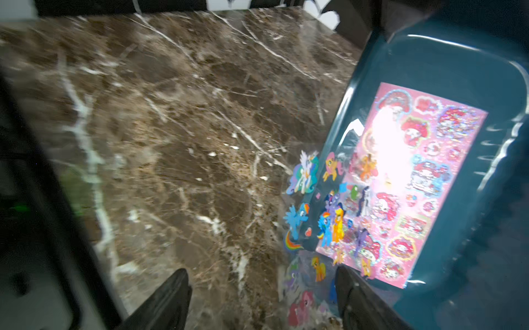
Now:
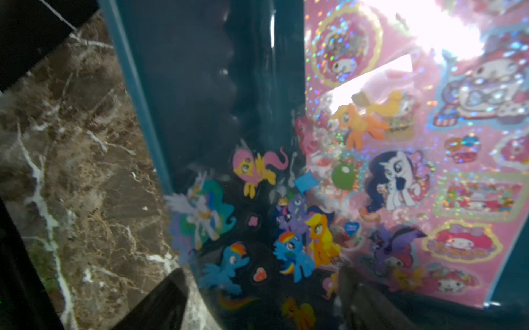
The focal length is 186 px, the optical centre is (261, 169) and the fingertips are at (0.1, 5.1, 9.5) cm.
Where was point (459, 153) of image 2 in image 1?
[409, 201]
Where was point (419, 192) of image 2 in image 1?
[391, 216]
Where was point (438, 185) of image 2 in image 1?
[399, 214]
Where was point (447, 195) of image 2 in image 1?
[401, 220]
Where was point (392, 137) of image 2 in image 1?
[384, 185]
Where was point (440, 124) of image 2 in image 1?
[405, 187]
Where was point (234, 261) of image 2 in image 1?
[302, 215]
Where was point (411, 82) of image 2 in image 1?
[395, 164]
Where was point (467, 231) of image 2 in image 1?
[405, 241]
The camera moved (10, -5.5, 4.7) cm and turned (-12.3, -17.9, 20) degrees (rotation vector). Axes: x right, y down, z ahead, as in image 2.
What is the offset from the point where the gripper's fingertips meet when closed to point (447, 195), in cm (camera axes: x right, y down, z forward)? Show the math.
In image 1: (401, 220)
Lens distortion: small
With the camera's turn undone = (401, 220) rotated by (12.3, 17.9, -20) degrees = (529, 109)
Shift in y = 109 - 195 = -86 px
Pixels from centre = 109 - 169 = -60 px
Depth = (focal length * move down - pixels from centre * move ahead) / shift = (186 * (-5.5) - (-60) * 4.7) / (-86) = (-1023 - (-282)) / (-86) = -741 / (-86) = 8.6 cm
Right of the camera = (x - centre x) * depth / focal length = (447 - 261) * 8.6 / 186 = 8.6 cm
Down from the camera = (y - centre y) * depth / focal length = (195 - 169) * 8.6 / 186 = 1.2 cm
From the fingertips = (right, down, depth) - fingertips = (8.6, 1.2, 8.6) - (0.1, 5.1, 9.5) = (8.5, -3.9, -0.9) cm
Would closing now pinch that exact spot? no
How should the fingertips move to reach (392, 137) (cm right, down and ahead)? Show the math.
In image 1: (384, 185)
Lens distortion: small
With the camera's turn undone = (384, 185) rotated by (12.3, 17.9, -20) degrees = (489, 71)
Shift in x = 489 - 392 = 97 px
Pixels from centre = 489 - 261 = 228 px
Depth = (focal length * move right - pixels from centre * move ahead) / shift = (186 * 10 - 228 * 4.7) / 97 = (1860 - 1071.6) / 97 = 788.4 / 97 = 8.1 cm
Right of the camera = (x - centre x) * depth / focal length = (392 - 261) * 8.1 / 186 = 5.7 cm
Down from the camera = (y - centre y) * depth / focal length = (137 - 169) * 8.1 / 186 = -1.4 cm
From the fingertips = (right, down, depth) - fingertips = (5.7, -1.4, 8.1) - (0.1, 5.1, 9.5) = (5.6, -6.5, -1.4) cm
Would closing now pinch that exact spot? no
